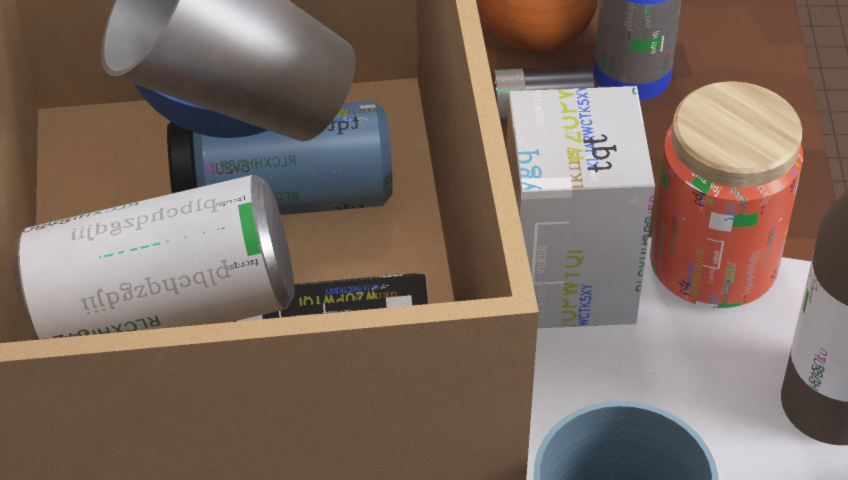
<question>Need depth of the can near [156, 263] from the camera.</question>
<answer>89.4 cm.</answer>
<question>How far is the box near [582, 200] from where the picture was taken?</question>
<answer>102.5 cm.</answer>
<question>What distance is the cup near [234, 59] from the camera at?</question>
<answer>98.0 cm.</answer>
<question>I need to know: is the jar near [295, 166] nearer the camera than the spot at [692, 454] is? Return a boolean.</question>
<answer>False</answer>
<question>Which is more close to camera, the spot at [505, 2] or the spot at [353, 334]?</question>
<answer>The spot at [353, 334].</answer>
